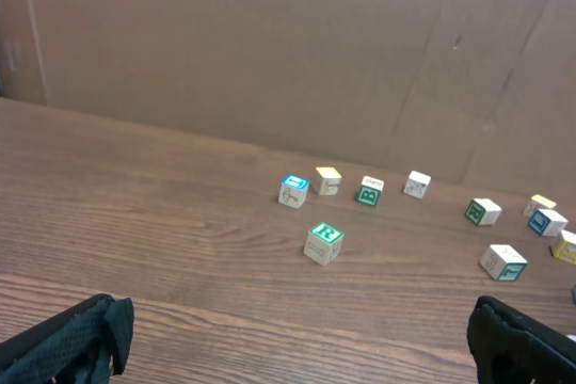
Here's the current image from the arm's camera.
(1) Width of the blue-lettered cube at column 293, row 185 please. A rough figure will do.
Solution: 3 centimeters
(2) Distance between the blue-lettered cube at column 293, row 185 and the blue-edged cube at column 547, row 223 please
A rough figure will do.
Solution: 38 centimeters
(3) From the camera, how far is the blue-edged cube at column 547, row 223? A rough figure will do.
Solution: 50 centimeters
